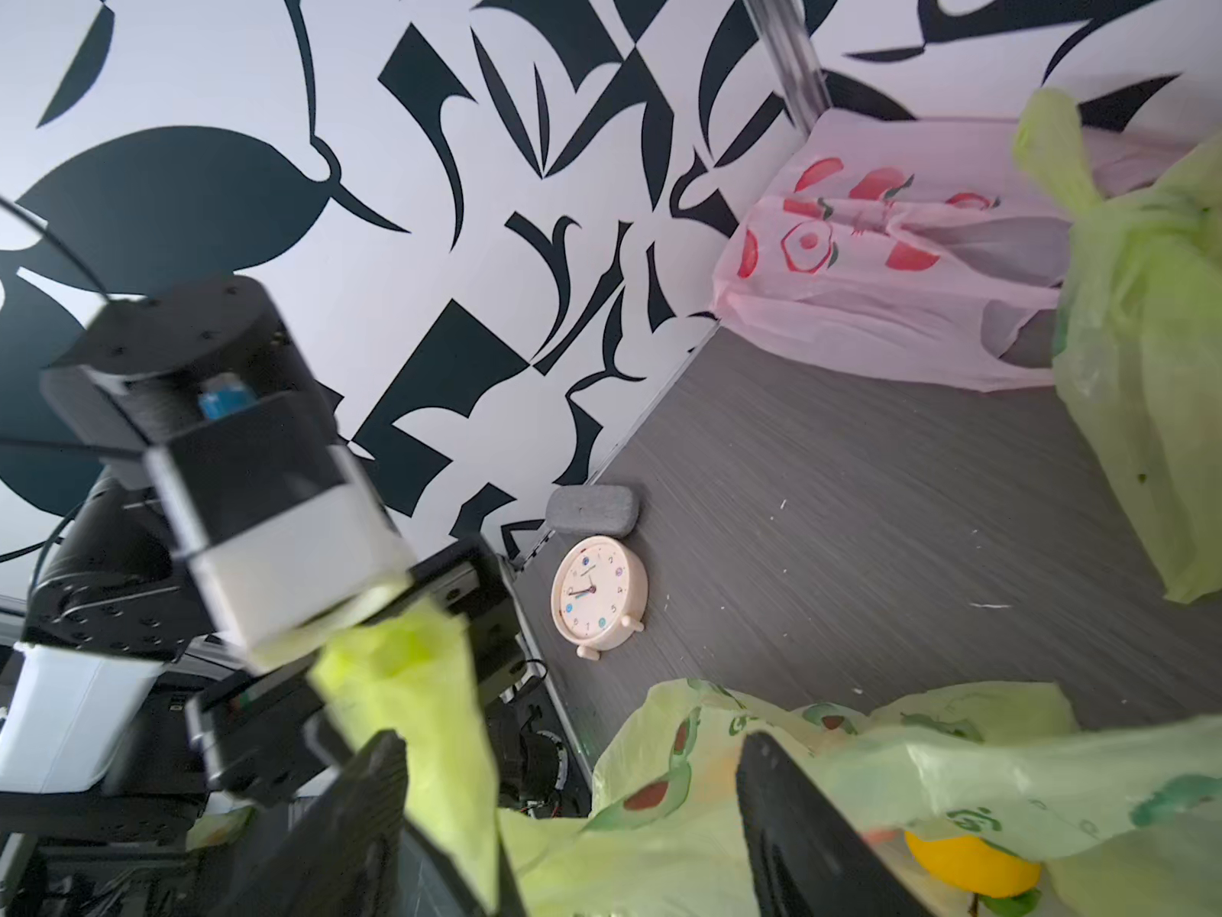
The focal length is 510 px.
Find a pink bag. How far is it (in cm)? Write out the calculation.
Position in the image: (890, 265)
Opposite edges: (877, 377), (909, 121)
Apparent span = sqrt((909 - 877)^2 + (377 - 121)^2) = 258 px
True span ≈ 26.9 cm
Depth = focal length * true span / apparent span = 510 * 26.9 / 258 = 53.2 cm
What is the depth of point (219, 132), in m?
0.446
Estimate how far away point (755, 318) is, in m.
0.627
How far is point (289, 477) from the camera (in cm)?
10.5
